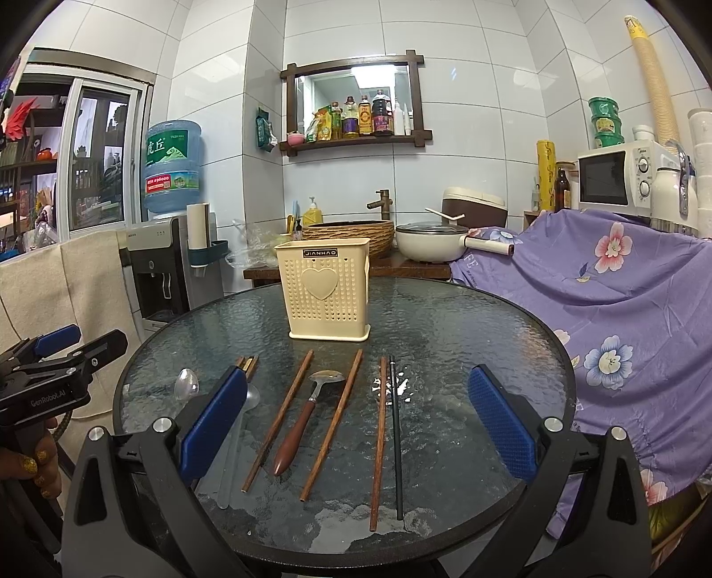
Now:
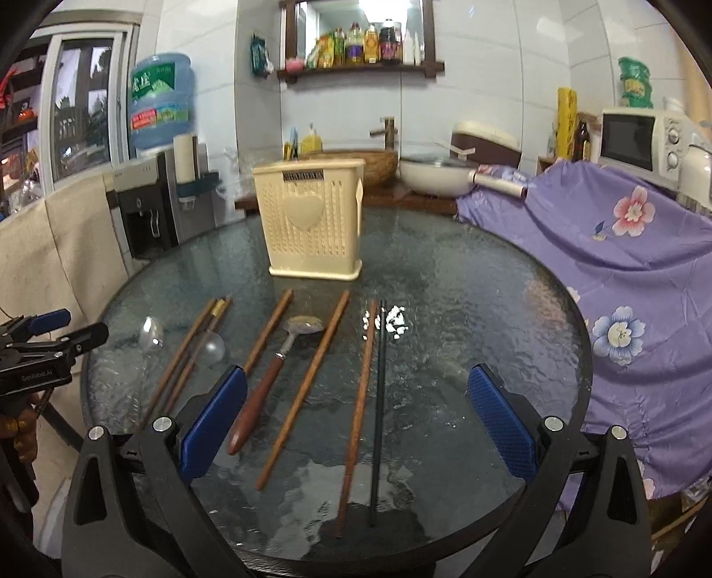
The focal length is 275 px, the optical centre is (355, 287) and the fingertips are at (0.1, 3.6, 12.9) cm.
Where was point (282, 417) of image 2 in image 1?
[318, 447]
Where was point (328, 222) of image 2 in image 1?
[342, 293]
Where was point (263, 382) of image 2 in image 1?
[298, 421]
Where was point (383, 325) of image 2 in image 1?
[393, 374]
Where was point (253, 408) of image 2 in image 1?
[292, 440]
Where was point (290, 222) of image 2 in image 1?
[309, 292]
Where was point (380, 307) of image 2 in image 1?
[390, 361]
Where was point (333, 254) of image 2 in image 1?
[346, 320]
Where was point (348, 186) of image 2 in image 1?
[358, 262]
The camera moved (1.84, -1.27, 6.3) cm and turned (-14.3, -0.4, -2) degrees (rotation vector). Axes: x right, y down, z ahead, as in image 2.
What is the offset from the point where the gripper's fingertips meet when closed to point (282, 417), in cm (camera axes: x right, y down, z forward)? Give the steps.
Match in image 1: (318, 447)
Lens distortion: too large to triangulate
Depth ≈ 19.1 cm
Right of the camera ≈ -5.6 cm
Down from the camera ≈ 10.2 cm
From the fingertips = (right, down, depth) − fingertips = (-5.6, 10.2, 19.1) − (0.1, 3.6, 12.9) = (-5.7, 6.6, 6.2) cm
Would closing now pinch that exact spot? no
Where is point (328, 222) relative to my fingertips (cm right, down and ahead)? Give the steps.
Match in image 1: (342, 293)
Lens distortion: small
Without the rotation = (342, 293) rotated by (14.3, 0.4, 2) degrees = (345, 223)
Shift in x = 345 − 328 = 17 px
Pixels from centre = 345 − 355 = -10 px
Depth = (focal length × move right − pixels from centre × move ahead) / shift = (275 × 1.84 − (-10) × 6.3) / 17 = (506 − (-63)) / 17 = 569 / 17 = 33.5 cm
Right of the camera = (x − centre x) × depth / focal length = (328 − 355) × 33.5 / 275 = -3.3 cm
Down from the camera = (y − centre y) × depth / focal length = (222 − 287) × 33.5 / 275 = -7.9 cm
From the fingertips = (right, down, depth) − fingertips = (-3.3, -7.9, 33.5) − (0.1, 3.6, 12.9) = (-3.4, -11.5, 20.6) cm
Would closing now pinch that exact spot? no
